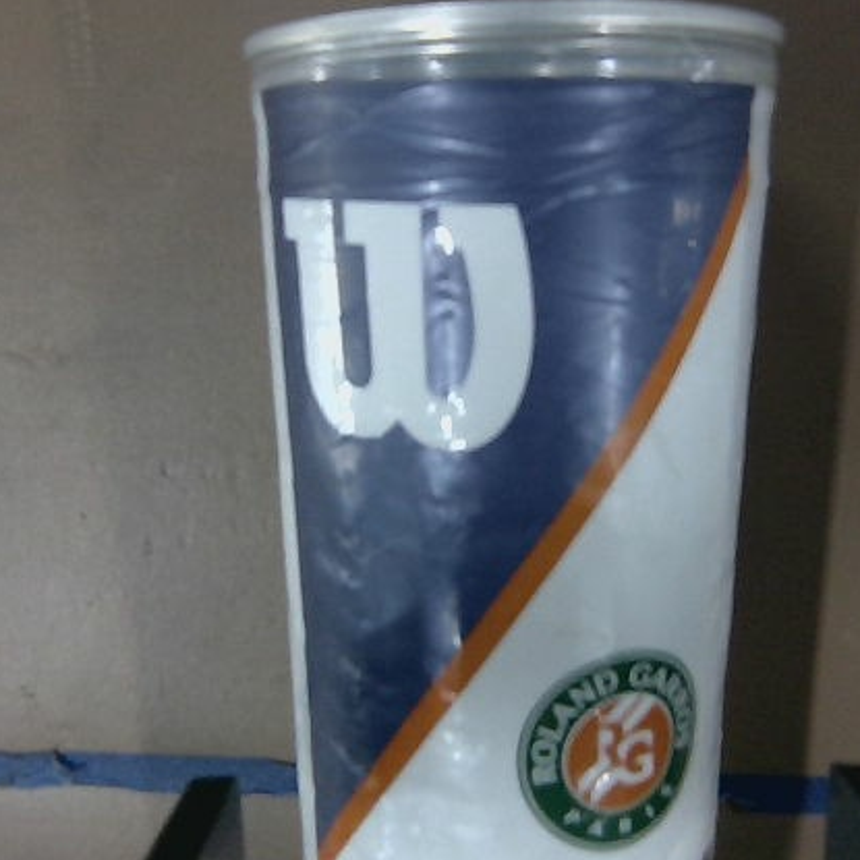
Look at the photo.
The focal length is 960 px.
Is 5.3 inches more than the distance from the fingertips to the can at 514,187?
yes

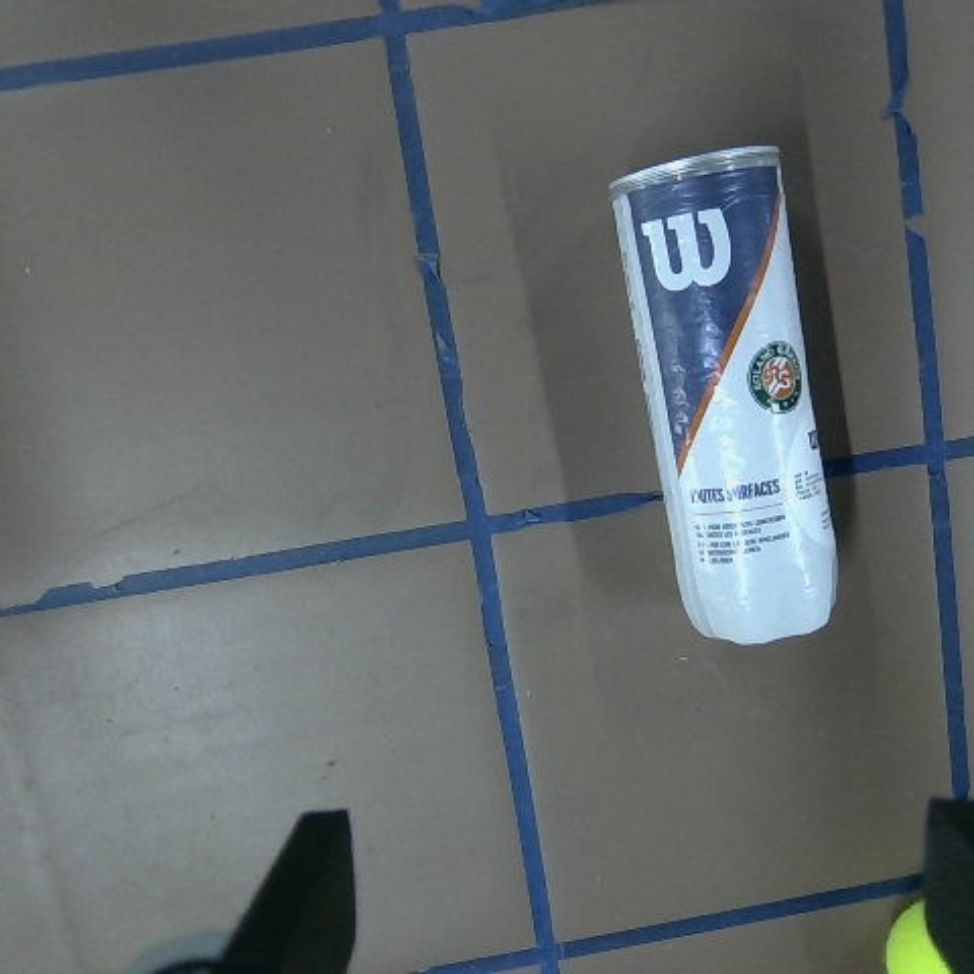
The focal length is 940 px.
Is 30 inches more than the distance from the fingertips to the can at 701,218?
yes

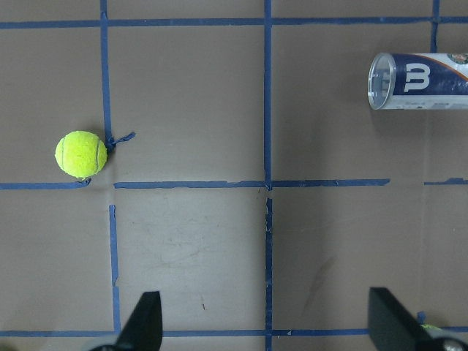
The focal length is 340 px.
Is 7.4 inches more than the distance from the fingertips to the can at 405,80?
no

